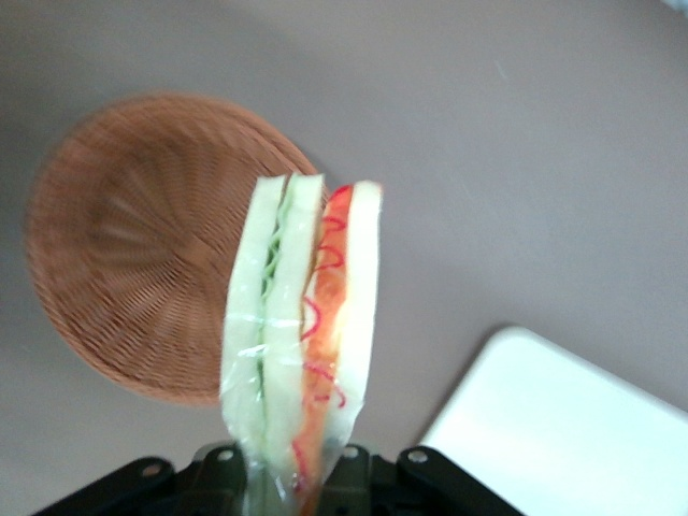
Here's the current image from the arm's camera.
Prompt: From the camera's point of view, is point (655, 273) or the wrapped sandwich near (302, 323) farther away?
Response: point (655, 273)

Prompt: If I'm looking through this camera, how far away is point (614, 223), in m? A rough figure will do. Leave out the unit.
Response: 0.44

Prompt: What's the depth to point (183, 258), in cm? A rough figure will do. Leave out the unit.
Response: 43

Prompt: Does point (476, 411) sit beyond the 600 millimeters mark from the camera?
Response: nope

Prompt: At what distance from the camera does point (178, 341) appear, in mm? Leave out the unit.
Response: 445

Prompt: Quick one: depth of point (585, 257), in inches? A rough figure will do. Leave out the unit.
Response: 18

